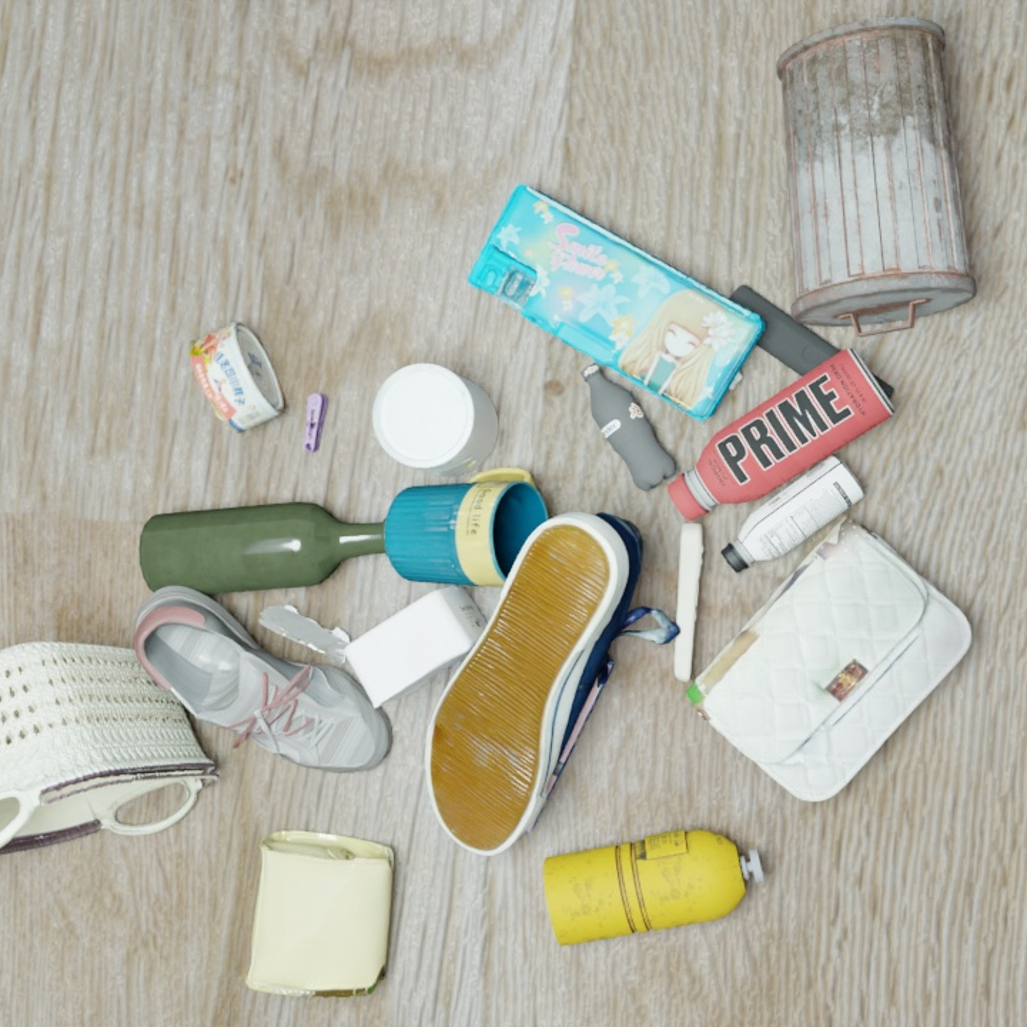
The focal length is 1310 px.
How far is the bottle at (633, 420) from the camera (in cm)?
104.5
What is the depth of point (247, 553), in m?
1.044
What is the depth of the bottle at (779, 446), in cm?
100.7
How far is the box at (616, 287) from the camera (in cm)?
103.7
